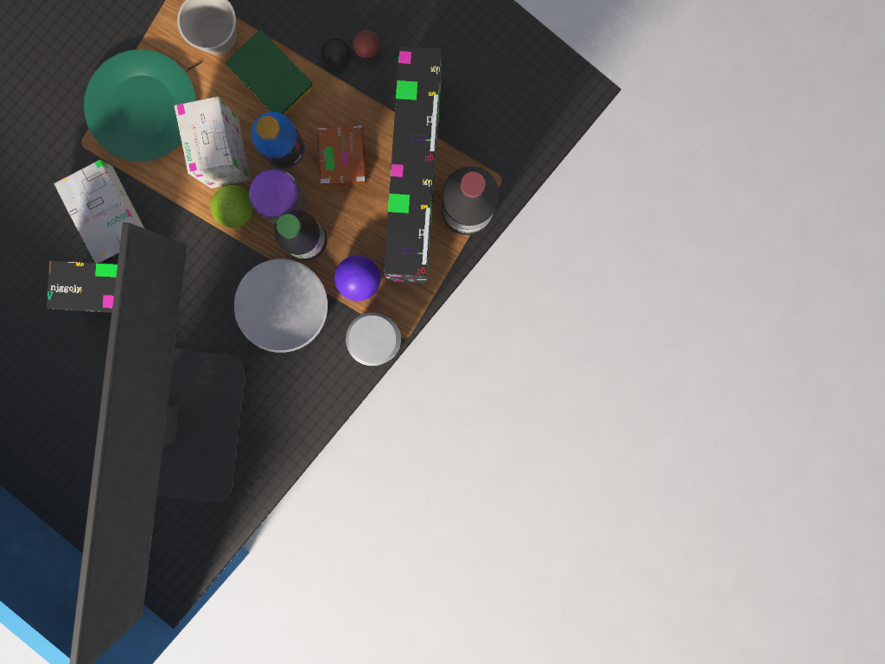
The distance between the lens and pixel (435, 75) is 1.61 m.
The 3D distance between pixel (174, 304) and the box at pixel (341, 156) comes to 0.34 m.
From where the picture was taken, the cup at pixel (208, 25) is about 1.82 m away.
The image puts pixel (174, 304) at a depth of 1.65 m.
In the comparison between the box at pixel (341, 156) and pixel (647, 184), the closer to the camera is the box at pixel (341, 156).
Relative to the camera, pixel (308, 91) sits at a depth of 1.81 m.
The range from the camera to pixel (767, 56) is 2.52 m.
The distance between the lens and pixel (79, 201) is 1.75 m.
